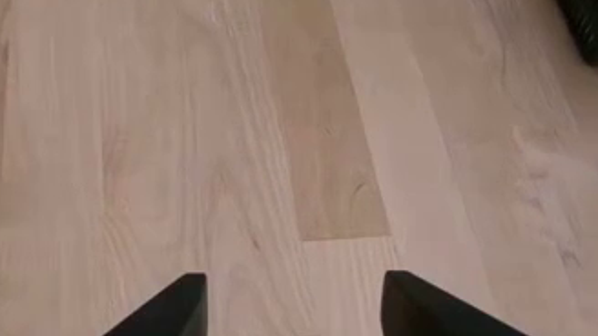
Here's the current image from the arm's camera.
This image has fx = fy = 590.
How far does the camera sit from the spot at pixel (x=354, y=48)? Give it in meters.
Close to 0.357 m.
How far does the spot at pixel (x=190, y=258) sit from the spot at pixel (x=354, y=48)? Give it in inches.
I'd say 6.5 in.
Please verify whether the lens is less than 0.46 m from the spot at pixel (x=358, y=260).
Yes.
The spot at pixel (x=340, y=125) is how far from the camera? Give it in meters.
I'd say 0.326 m.
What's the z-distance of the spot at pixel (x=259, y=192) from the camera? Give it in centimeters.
Somewhere near 29.2 cm.
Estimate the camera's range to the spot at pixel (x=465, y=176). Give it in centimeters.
I'd estimate 33.1 cm.
